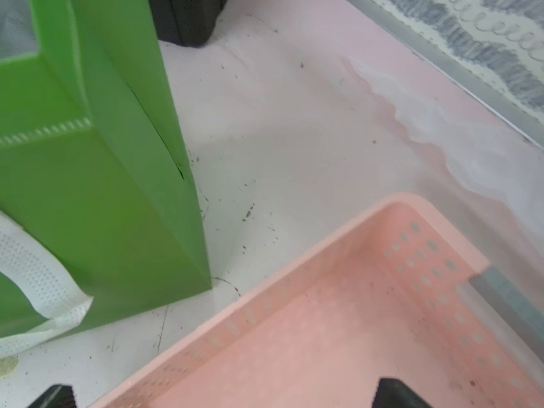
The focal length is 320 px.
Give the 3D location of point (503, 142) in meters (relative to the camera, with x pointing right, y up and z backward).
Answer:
(0.216, 0.054, -0.350)

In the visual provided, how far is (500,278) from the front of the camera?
0.209 m

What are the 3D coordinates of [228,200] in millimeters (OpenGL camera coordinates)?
(-45, 3, -319)

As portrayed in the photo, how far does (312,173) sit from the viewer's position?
33.2 cm

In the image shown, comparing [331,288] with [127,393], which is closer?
[127,393]

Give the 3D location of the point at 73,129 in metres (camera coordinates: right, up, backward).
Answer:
(-0.058, 0.020, -0.086)

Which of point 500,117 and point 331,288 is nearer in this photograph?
point 331,288

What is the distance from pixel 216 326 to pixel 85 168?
0.128 metres

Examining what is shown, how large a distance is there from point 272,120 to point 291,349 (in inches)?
8.53

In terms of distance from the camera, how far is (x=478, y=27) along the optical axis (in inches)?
14.66

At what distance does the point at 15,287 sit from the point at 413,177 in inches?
12.89

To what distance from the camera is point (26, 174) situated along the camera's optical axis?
0.092 meters

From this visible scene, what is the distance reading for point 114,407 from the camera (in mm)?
188

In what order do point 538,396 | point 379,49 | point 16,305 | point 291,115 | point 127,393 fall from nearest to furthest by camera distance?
1. point 16,305
2. point 127,393
3. point 538,396
4. point 291,115
5. point 379,49

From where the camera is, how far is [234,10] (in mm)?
429

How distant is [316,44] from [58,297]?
373mm

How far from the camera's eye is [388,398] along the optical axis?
93 millimetres

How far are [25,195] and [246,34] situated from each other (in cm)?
37.1

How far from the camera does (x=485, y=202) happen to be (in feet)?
1.061

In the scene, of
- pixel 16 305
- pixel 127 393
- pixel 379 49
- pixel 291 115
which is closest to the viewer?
pixel 16 305

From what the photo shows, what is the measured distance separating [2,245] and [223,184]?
223mm

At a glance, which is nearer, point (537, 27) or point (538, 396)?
point (538, 396)

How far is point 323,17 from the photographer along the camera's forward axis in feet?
1.383
